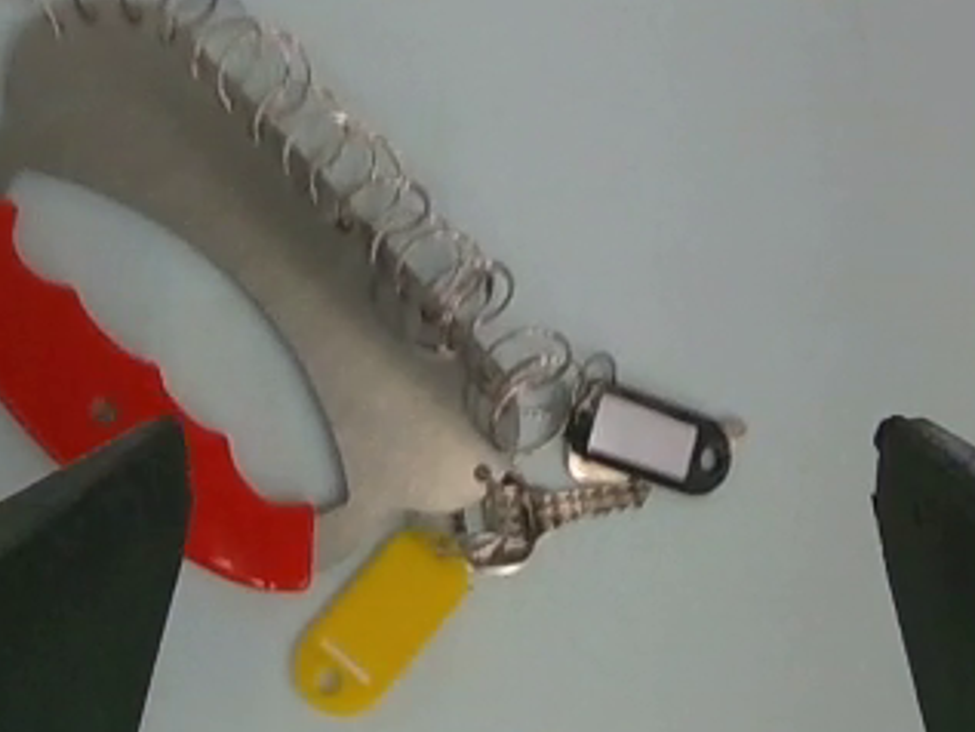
A gripper closing on the yellow key at 367,635 needs an opening of about 2.3 cm.
At its longest, the yellow key at 367,635 measures roughly 4.7 cm.
From where the picture was taken, the silver coil at 444,296 is about 29.2 cm away.
